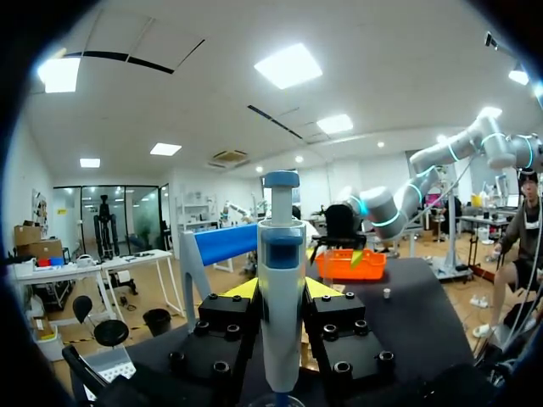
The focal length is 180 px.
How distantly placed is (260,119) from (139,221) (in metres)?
4.756

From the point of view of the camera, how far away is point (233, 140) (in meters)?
3.458

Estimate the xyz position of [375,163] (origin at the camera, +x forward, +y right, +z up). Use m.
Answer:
(4.781, 2.876, 1.480)

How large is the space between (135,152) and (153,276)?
265.2 centimetres

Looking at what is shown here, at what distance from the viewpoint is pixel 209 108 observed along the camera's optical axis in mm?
2194

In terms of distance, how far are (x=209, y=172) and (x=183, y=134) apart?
8.180 feet

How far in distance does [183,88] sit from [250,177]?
16.667 ft

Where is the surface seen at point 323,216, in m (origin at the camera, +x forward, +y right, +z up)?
(4.663, 1.141, -0.122)

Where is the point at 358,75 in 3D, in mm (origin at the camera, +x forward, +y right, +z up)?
(1640, 991, 1733)

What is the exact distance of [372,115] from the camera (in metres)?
2.682

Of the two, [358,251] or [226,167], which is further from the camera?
[226,167]

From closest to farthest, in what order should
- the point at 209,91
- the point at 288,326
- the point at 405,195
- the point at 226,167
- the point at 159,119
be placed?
the point at 288,326
the point at 405,195
the point at 209,91
the point at 159,119
the point at 226,167

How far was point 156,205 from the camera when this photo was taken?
16.277 feet

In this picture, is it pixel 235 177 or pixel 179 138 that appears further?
pixel 235 177

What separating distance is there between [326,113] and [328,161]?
2921 mm

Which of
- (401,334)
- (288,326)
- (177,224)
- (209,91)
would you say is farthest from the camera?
(177,224)

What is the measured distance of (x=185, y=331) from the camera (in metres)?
0.355

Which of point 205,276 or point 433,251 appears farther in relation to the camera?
point 433,251

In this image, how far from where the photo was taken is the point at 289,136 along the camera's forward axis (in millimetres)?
3631

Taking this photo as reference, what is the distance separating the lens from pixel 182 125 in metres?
2.459

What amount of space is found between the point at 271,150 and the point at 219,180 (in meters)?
2.101

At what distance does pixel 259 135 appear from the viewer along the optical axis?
3.392 meters

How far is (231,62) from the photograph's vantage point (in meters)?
1.358
